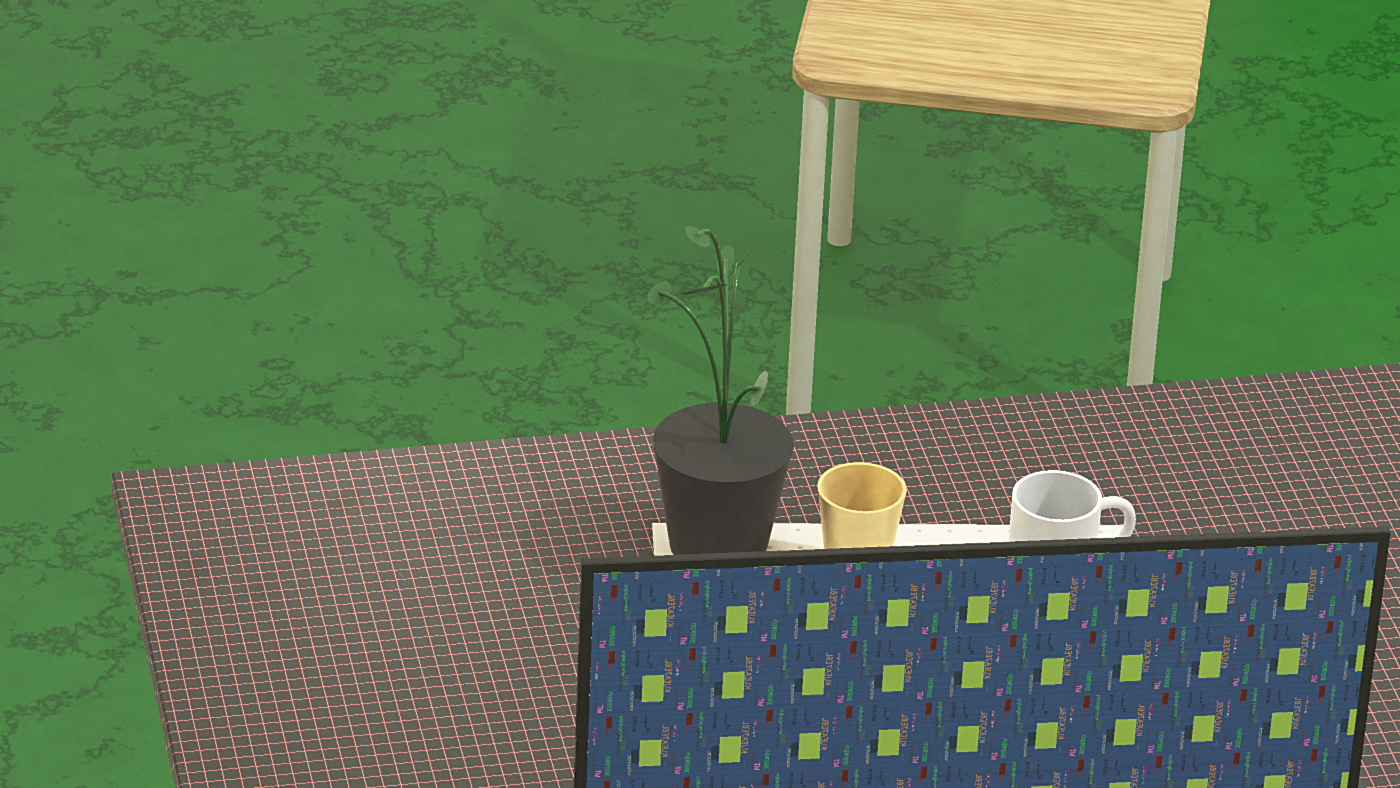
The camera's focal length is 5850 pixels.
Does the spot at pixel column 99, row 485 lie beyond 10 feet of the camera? Yes.
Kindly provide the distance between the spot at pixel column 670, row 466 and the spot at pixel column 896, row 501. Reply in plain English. My estimate is 0.7 feet.
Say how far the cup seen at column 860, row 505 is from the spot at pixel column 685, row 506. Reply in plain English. roughly 0.5 feet
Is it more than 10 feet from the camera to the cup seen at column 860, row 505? Yes.
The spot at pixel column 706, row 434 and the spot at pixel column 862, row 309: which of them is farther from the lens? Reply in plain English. The spot at pixel column 862, row 309, I'd say.
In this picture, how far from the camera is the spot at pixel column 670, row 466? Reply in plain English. Around 16.7 feet.
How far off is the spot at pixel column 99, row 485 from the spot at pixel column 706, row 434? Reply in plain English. Close to 4.8 feet.
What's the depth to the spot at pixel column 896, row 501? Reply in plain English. Looks like 16.9 feet.
